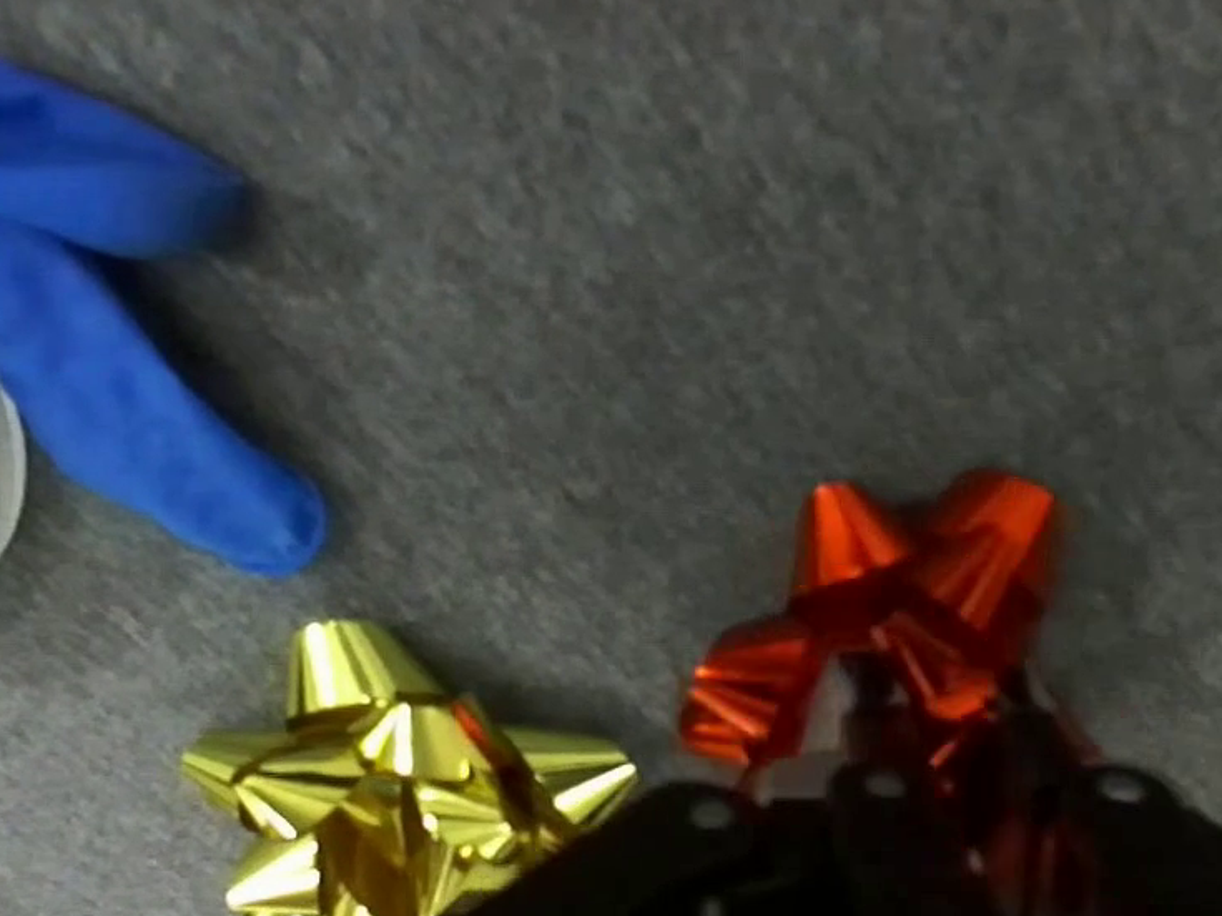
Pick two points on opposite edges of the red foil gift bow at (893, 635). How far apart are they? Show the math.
True size: about 3.2 cm
Opposite edges: (796, 570), (994, 703)
Size in pixels = sqrt((994 - 796)^2 + (703 - 570)^2) = 239 px
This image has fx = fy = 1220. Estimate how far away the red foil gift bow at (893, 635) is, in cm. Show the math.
Depth = focal length * true size / size in pixels = 1220 * 3.2 / 239 = 16.3 cm
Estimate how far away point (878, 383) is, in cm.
16.1
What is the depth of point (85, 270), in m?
0.15
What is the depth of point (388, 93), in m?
0.14
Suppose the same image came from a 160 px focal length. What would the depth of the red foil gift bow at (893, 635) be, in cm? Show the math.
Depth = focal length * true size / size in pixels = 160 * 3.2 / 239 = 2.1 cm
